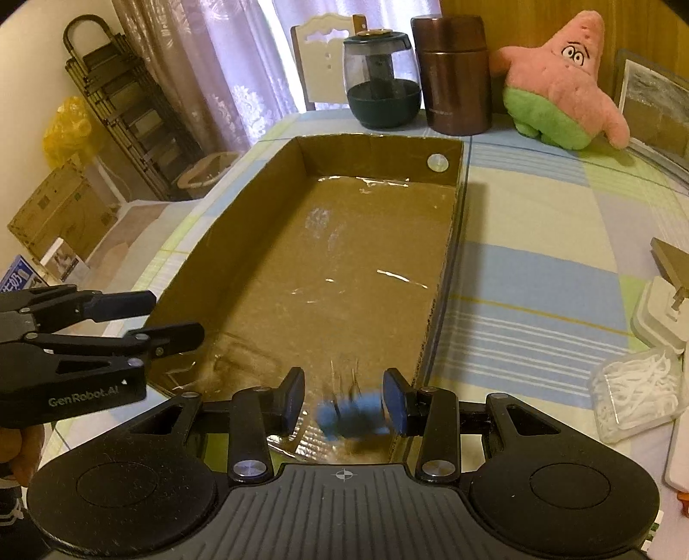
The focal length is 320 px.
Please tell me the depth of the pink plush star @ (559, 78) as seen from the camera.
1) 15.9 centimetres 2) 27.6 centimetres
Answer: 2
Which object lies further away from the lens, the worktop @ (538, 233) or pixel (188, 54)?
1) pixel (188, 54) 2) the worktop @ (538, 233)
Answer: 1
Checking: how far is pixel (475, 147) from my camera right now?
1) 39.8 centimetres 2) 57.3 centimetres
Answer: 1
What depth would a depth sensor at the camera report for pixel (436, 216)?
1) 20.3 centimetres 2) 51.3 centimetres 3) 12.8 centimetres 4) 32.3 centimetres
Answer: 4
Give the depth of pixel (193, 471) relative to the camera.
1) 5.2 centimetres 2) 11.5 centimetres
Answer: 1
